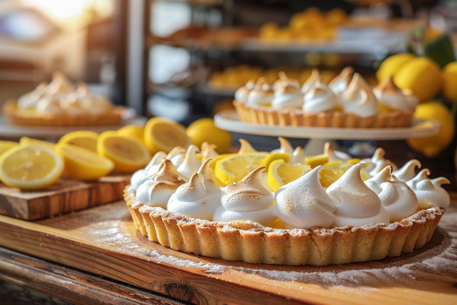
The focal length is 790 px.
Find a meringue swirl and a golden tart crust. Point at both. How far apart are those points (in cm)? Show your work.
Meringue swirl: at (304, 203), depth: about 61.5 cm
Golden tart crust: at (283, 240), depth: about 61.2 cm
Gap across the image: about 3.3 cm
Depth gap = 61.5 - 61.2 = 0.3 cm
Straight-line distance = sqrt(gap across the image^2 + depth gap^2) = sqrt(3.3^2 + 0.3^2) = 3.3 cm
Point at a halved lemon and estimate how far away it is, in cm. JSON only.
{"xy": [83, 162], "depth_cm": 80.3}
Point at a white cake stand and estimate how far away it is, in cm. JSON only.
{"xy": [326, 132], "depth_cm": 87.4}
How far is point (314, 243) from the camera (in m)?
0.61
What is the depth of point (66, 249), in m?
0.67
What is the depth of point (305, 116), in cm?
93.3
